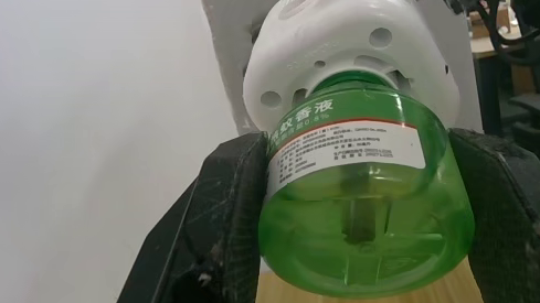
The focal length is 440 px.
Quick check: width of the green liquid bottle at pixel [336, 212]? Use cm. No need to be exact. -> 4cm.
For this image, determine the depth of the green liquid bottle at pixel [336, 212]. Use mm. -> 78mm.
